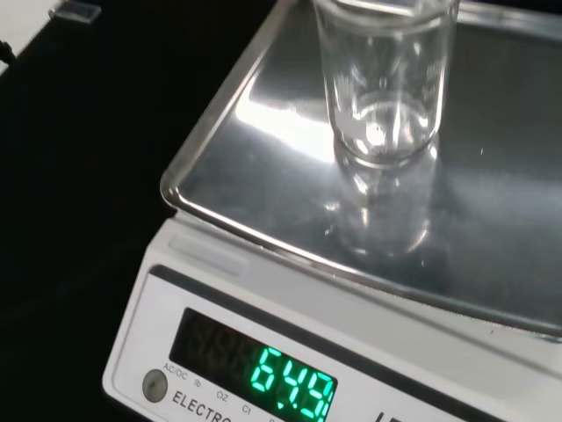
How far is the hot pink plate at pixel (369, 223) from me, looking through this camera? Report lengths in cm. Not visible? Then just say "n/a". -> n/a
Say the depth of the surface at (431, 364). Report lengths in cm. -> about 20.8 cm
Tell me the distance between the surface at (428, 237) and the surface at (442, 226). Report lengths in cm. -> about 0.8 cm
